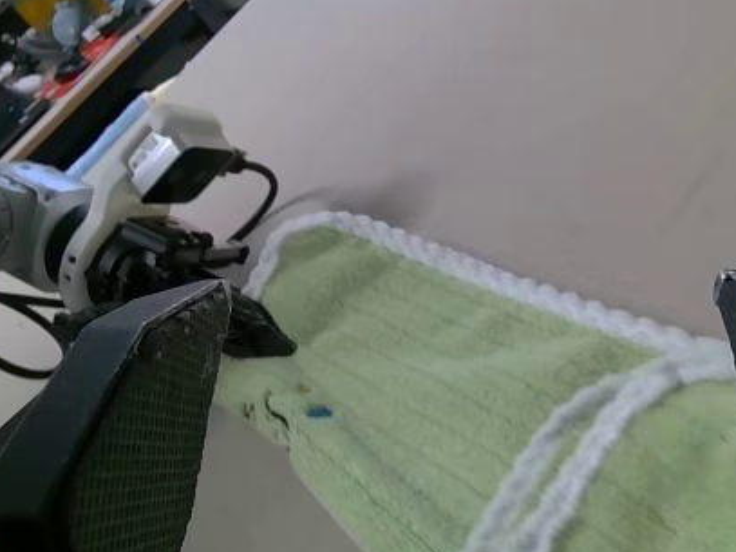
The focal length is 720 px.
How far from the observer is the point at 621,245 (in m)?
0.25

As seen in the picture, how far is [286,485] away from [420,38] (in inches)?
12.26

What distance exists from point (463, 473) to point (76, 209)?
0.808 feet

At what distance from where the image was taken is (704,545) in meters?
0.17

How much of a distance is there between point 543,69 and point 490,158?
0.06m

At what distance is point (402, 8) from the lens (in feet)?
1.72

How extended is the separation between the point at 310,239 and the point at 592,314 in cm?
16.7

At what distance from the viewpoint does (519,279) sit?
0.27 metres

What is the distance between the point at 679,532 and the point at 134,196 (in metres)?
0.28

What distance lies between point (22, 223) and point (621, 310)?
0.30 metres

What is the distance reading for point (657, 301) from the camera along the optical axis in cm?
22.5

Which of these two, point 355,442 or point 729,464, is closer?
point 729,464

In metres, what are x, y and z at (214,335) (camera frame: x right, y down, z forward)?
(-0.021, 0.008, 0.099)

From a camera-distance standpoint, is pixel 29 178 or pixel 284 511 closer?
pixel 284 511

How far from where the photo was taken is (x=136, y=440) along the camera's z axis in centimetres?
7.2

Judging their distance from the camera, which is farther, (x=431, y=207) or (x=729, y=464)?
(x=431, y=207)

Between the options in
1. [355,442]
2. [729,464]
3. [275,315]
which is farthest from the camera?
[275,315]

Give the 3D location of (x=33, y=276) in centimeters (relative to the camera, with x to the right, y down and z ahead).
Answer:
(-17.7, 0.0, 38.7)

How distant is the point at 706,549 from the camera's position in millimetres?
170

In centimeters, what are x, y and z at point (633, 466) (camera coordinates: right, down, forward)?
(7.3, 5.2, 19.5)

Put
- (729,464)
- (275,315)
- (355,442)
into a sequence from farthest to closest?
(275,315) > (355,442) > (729,464)

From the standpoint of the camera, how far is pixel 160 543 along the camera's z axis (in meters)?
0.08

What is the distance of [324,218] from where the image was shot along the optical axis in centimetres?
36.4
